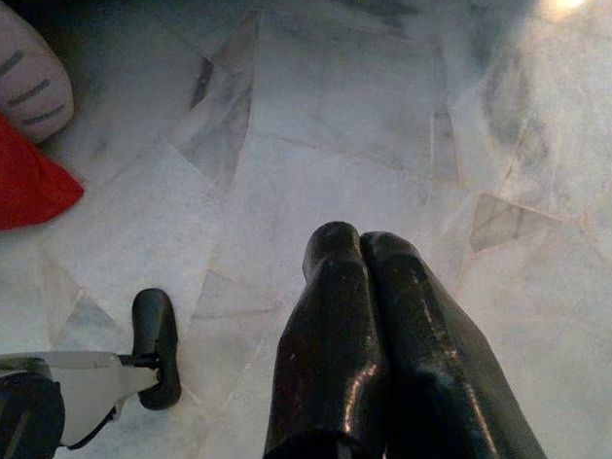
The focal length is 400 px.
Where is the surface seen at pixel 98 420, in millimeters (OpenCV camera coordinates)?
(-224, 207, 426)

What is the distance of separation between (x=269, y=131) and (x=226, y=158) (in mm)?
91

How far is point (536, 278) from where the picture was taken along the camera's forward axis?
64.8 centimetres

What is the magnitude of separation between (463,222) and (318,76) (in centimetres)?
36.3

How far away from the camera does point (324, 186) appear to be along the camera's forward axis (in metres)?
0.683

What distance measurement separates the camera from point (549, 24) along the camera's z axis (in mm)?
695

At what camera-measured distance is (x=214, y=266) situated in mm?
676

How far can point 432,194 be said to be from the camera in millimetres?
671

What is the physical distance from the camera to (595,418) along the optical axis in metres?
0.620

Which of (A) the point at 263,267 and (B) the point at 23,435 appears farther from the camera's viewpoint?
(A) the point at 263,267

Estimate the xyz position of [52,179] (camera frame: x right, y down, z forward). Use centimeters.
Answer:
(-43.9, -8.7, 67.7)

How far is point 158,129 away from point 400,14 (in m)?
0.493

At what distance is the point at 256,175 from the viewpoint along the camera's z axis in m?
0.693

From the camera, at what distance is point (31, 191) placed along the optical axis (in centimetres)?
65.9

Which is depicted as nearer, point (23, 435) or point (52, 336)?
point (23, 435)

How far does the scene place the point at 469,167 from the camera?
2.205 feet

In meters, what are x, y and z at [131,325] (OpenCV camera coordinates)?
(-0.298, 0.164, 0.672)

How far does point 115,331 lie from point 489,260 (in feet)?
2.118

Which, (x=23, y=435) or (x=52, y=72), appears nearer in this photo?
(x=23, y=435)

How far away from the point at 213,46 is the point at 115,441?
71.4cm

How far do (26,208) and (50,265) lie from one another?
108 millimetres
